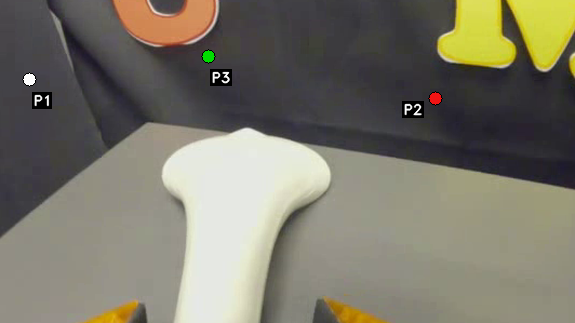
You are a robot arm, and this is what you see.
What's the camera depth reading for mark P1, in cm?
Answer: 60.9 cm
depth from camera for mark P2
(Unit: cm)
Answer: 51.4 cm
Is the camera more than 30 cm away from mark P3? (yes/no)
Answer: yes
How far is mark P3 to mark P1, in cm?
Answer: 43.0 cm
